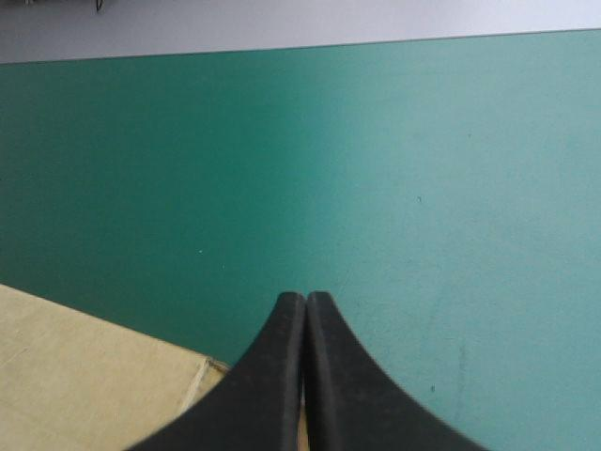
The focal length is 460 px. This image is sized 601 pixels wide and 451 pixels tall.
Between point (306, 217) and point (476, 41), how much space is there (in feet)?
0.92

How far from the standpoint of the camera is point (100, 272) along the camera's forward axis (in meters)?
0.51

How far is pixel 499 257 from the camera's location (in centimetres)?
41.5

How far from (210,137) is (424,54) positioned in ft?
0.89

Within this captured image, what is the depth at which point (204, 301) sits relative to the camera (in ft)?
1.53

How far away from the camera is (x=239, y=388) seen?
0.249ft

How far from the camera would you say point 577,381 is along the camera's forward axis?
14.05 inches

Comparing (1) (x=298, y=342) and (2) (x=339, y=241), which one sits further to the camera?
(2) (x=339, y=241)

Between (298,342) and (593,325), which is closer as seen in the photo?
(298,342)

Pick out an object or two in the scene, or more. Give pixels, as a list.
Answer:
- board (85,376)

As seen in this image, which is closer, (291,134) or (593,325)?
(593,325)

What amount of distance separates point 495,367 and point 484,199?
0.501 feet

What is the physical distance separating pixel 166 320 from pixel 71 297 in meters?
0.12

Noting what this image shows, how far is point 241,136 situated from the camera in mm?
552

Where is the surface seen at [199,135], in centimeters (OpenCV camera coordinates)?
(-12.2, -8.3, 56.8)

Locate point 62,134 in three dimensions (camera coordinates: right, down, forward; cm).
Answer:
(-32.0, -9.3, 63.1)

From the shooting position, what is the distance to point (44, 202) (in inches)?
22.95

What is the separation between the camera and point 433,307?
409 millimetres
